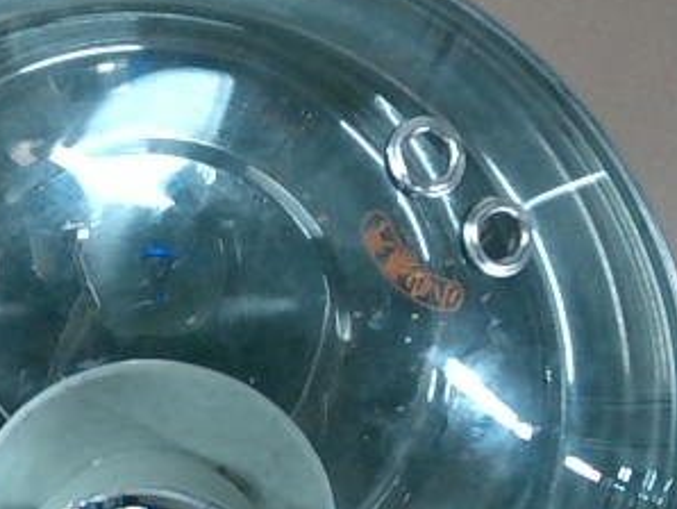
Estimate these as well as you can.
Taking depth into account, pixel (282,155) and pixel (189,407) are 6.4 cm apart.
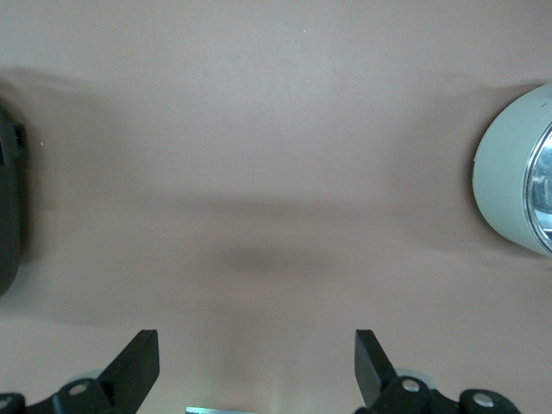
Taking depth into account, pixel (84,331) and pixel (498,60) are 81.1 cm apart.
